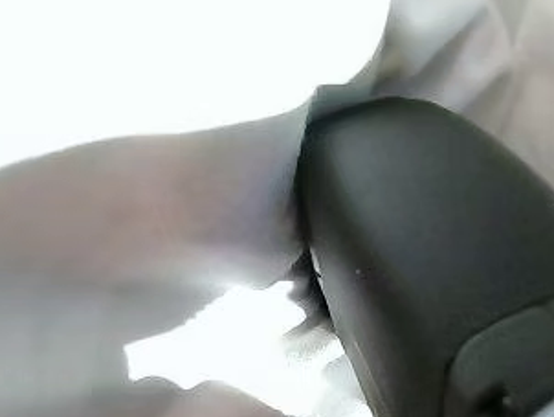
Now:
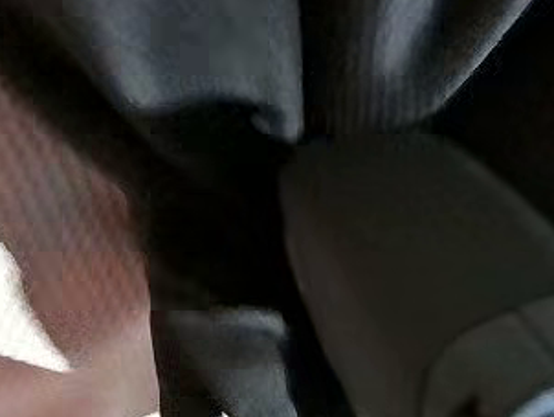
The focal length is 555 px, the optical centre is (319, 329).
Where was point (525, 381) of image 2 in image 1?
on the gripper
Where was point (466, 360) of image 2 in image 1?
on the gripper
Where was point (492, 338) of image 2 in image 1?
on the gripper
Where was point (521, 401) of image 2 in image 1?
on the gripper
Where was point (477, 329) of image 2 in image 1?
on the gripper
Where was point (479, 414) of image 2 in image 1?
on the gripper
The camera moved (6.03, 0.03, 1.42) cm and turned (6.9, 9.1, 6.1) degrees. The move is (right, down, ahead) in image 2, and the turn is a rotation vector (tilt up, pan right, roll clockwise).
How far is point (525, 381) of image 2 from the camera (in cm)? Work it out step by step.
Same point in image 1: it moves with the camera, so can't triangulate
Estimated depth ≈ 4.8 cm
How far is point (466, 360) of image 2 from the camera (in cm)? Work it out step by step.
Same point in image 1: it moves with the camera, so can't triangulate
Estimated depth ≈ 5.0 cm
